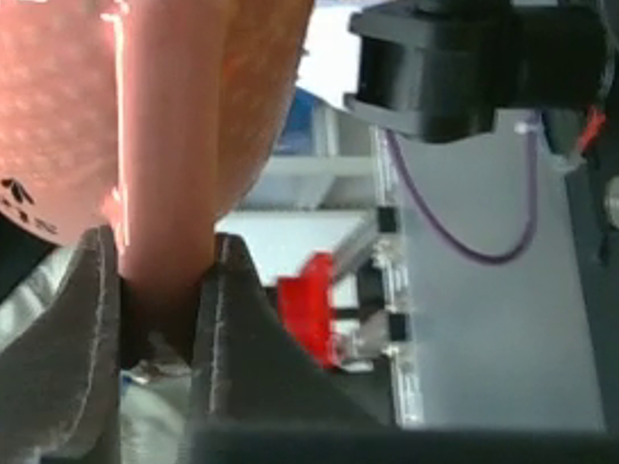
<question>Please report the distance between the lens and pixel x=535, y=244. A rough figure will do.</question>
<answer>I'd say 66 centimetres.</answer>
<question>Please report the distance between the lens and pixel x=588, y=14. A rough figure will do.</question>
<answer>I'd say 52 centimetres.</answer>
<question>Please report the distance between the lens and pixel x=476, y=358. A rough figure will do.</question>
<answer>I'd say 79 centimetres.</answer>
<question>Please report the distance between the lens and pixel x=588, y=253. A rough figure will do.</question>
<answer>I'd say 58 centimetres.</answer>
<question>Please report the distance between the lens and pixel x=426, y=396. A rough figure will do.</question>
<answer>I'd say 93 centimetres.</answer>
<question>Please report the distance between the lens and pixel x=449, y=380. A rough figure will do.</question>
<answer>I'd say 86 centimetres.</answer>
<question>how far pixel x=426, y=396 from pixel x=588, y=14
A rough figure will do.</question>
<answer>That's roughly 50 centimetres.</answer>
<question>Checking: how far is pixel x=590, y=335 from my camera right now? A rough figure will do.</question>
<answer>Around 59 centimetres.</answer>
